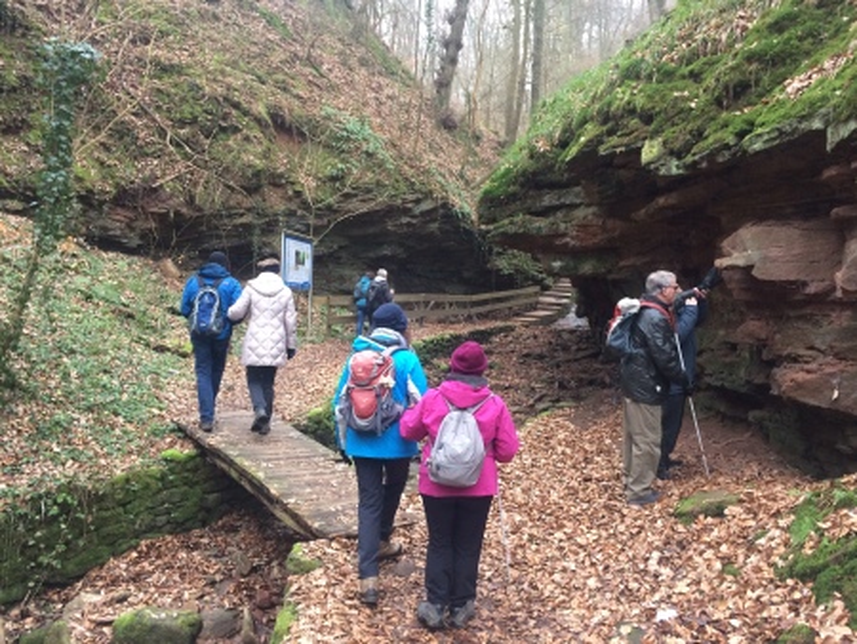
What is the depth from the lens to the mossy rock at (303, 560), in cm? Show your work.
Opposite edges: (285, 562), (321, 562)
Actual span parallel to the image plane ≈ 28.8 cm
Span in pixels = 321 − 285 = 36 px
Focal length ≈ 630 px
Distance = focal length × actual span ÷ span in pixels = 630 × 28.8 ÷ 36 = 504.0 cm
